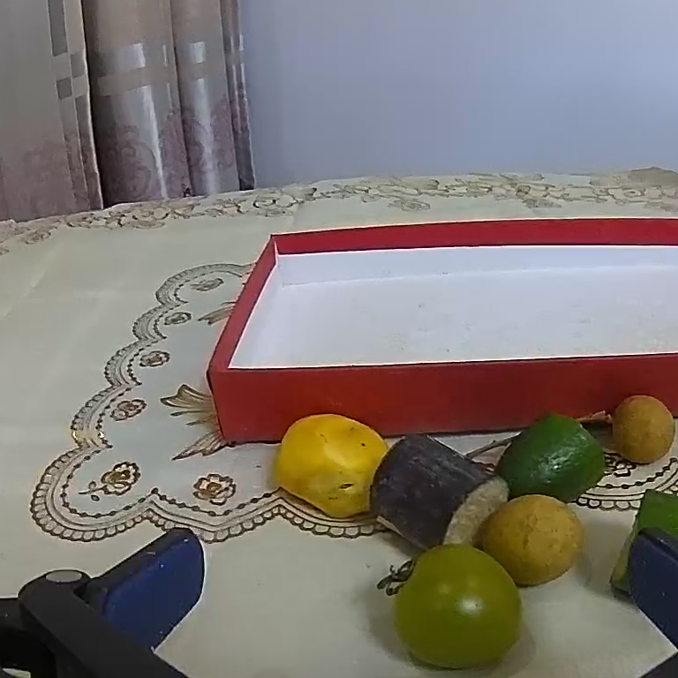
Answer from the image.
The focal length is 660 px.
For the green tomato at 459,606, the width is 3 cm.
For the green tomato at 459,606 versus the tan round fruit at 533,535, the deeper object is the tan round fruit.
